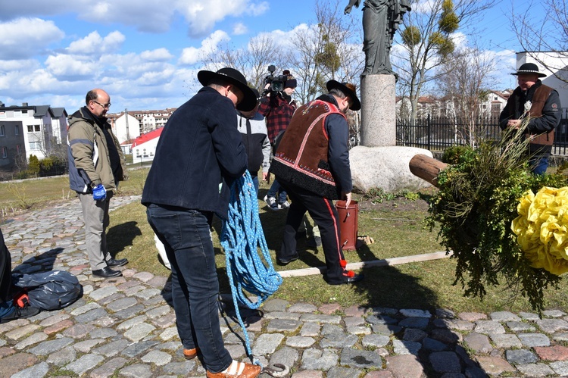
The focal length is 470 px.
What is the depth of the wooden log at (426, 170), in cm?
347.0
